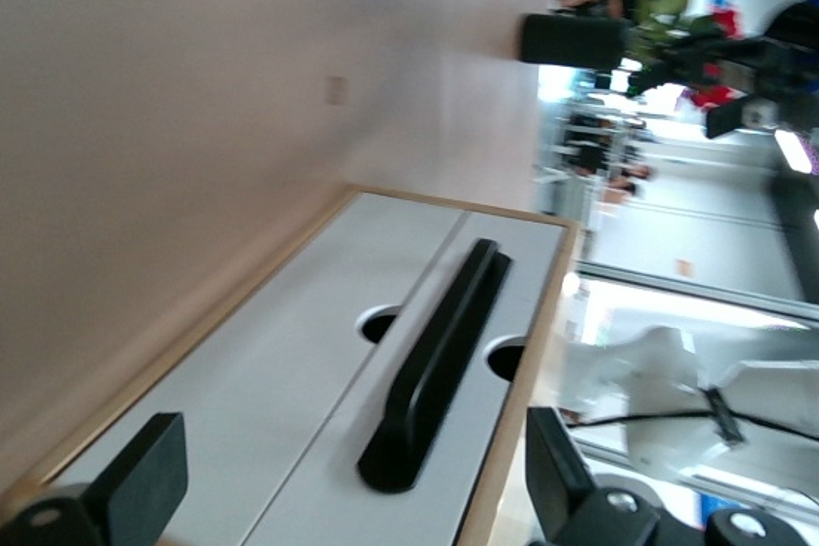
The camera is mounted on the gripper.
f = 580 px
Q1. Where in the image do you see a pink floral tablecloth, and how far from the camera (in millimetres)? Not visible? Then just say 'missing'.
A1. missing

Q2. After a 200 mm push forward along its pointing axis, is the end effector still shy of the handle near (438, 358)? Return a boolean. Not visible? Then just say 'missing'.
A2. false

